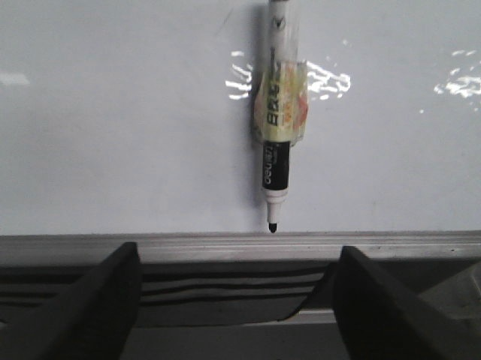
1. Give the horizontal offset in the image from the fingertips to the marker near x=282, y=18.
Right by 21 millimetres
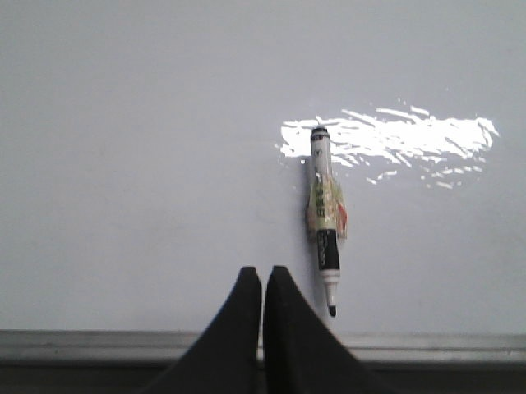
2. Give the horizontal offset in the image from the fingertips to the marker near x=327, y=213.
Right by 49 millimetres
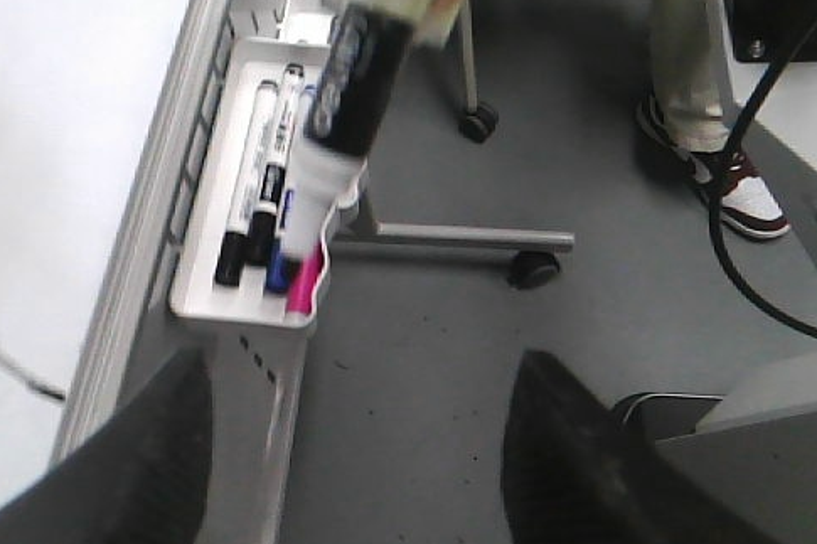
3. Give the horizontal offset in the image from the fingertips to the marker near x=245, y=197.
Left by 65 millimetres
